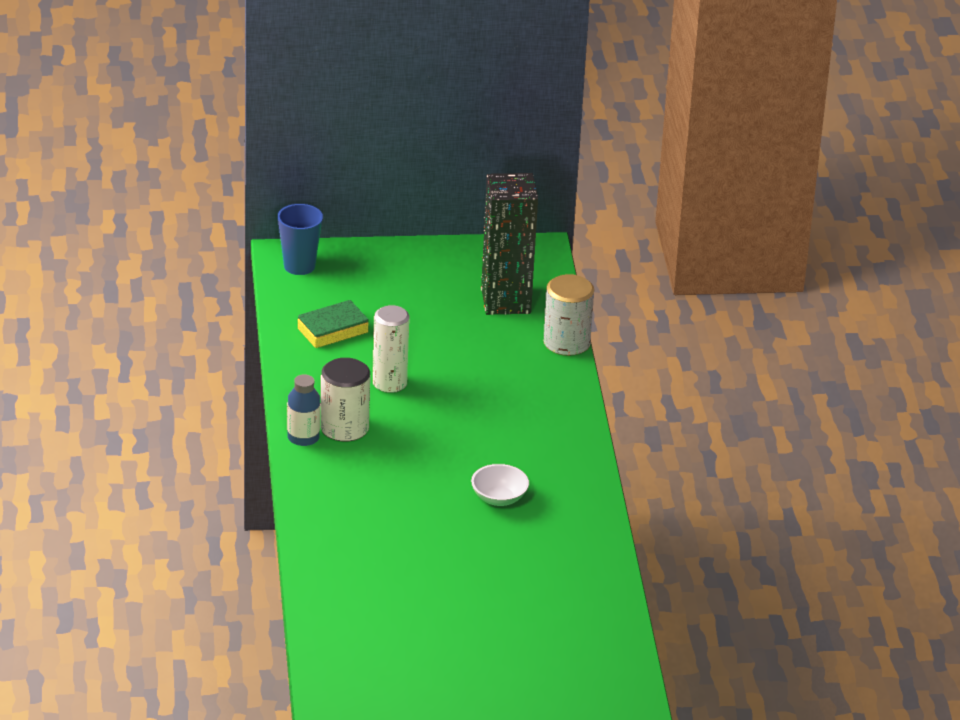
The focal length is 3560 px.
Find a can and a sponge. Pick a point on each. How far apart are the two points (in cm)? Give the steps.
Can: pixel (391, 349), depth ≈ 545.1 cm
Sponge: pixel (333, 323), depth ≈ 560.2 cm
Gap in the image plane ≈ 10.4 cm
Depth gap = 560.2 - 545.1 = 15.1 cm
Distance = √(gap in the image plane² + depth gap²) = √(10.4² + 15.1²) = 18.3 cm
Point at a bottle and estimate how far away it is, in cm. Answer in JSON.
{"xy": [303, 412], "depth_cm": 535.1}
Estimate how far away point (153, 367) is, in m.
6.562
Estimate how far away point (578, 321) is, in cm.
556.2
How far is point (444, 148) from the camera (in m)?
5.761
